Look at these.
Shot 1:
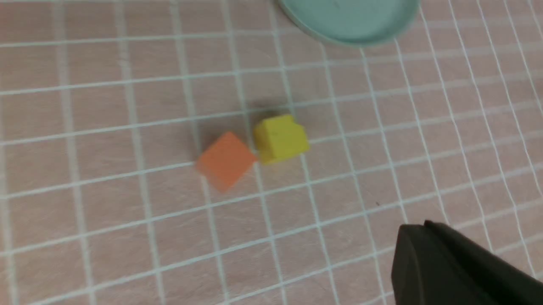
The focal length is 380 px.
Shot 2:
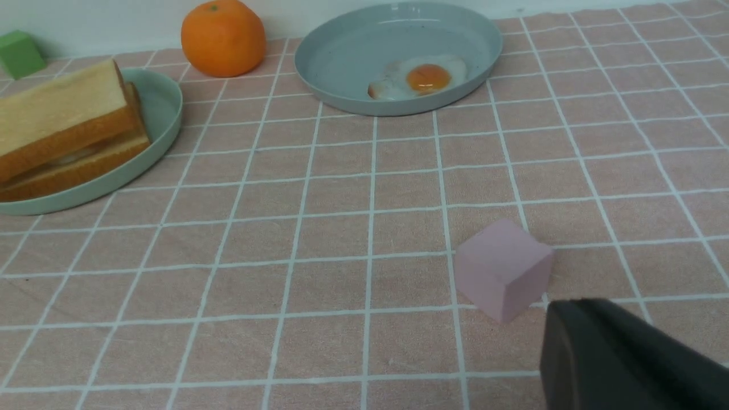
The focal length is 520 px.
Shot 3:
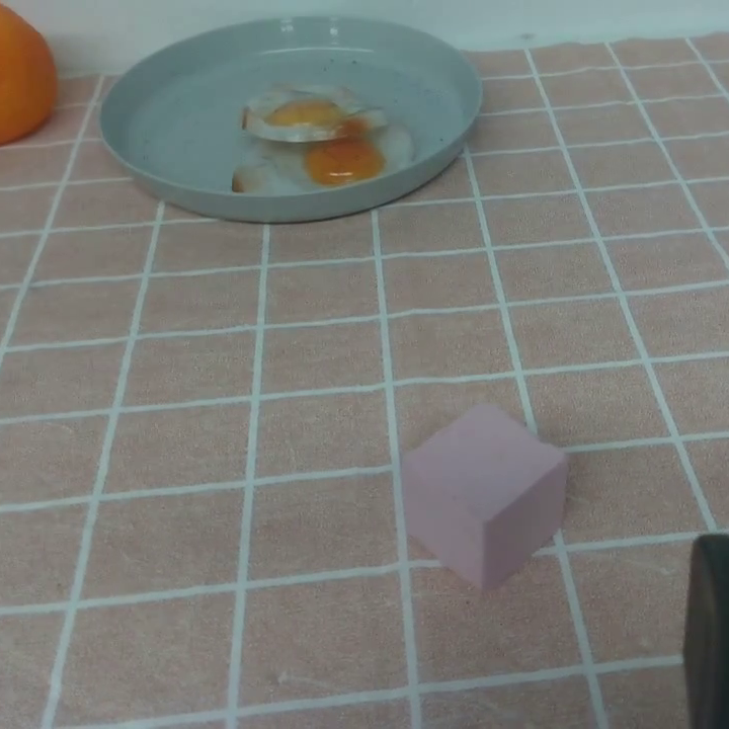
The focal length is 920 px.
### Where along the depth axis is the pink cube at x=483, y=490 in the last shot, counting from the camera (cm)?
I'd estimate 25.2 centimetres.

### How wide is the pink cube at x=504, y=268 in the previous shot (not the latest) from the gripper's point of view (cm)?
4.9 centimetres, roughly.

